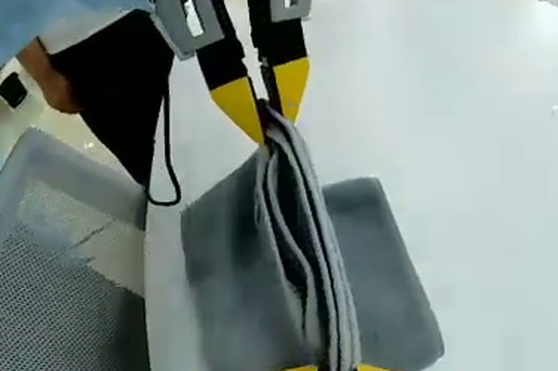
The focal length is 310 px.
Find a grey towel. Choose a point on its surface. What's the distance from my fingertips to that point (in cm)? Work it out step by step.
Where the fingertips would meet: at (349, 356), depth ≈ 12.8 cm
Grey towel: at (303, 278), depth ≈ 13.6 cm
Ahead = object depth − fingertip depth = 13.6 − 12.8 = 0.8 cm
Right of the fingertips ≈ -2.0 cm
Down from the fingertips ≈ -3.3 cm
Distance = √(ahead² + right² + down²) = √(0.8² + (-2.0)² + (-3.3)²) = 3.9 cm
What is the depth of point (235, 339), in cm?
24.5
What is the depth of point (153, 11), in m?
0.101
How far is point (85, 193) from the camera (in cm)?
26.0
